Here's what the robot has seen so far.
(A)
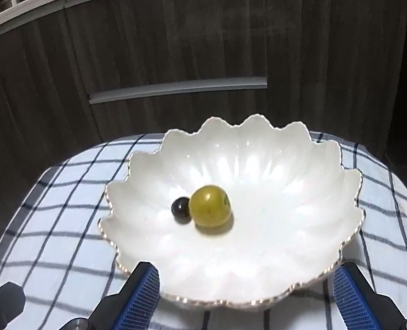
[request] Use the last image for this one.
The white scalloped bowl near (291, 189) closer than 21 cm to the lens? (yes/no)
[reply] no
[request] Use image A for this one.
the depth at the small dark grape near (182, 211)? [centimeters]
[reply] about 35.3 cm
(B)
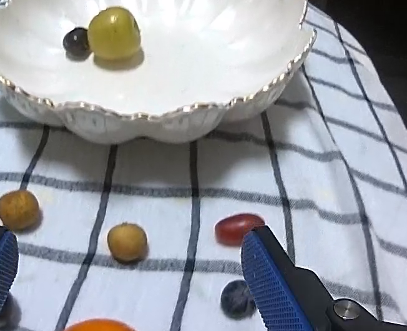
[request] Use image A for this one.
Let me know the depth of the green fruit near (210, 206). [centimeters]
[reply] about 32.2 cm
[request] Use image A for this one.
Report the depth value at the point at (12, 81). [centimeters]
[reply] about 93.1 cm
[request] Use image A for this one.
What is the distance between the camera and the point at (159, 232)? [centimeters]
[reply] about 35.1 cm
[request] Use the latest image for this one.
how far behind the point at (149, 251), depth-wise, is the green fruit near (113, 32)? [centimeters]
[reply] about 7.2 cm
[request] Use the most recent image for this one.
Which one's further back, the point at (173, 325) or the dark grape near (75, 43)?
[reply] the dark grape near (75, 43)
